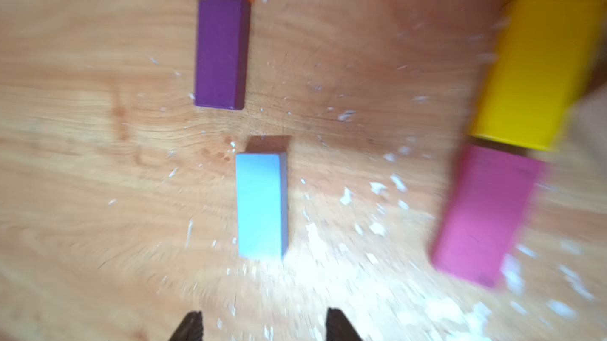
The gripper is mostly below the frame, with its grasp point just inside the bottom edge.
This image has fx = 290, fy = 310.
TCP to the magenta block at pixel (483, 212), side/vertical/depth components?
4.0 inches to the right, then 0.4 inches up, then 1.9 inches forward.
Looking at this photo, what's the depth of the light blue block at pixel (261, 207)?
Roughly 6.8 inches.
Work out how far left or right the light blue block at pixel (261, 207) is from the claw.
0.2 inches to the left.
